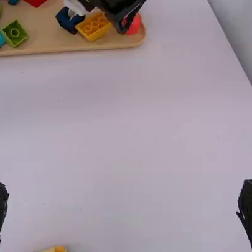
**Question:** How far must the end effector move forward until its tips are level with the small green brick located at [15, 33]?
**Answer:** approx. 0.330 m

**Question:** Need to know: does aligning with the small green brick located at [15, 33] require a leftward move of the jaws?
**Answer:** yes

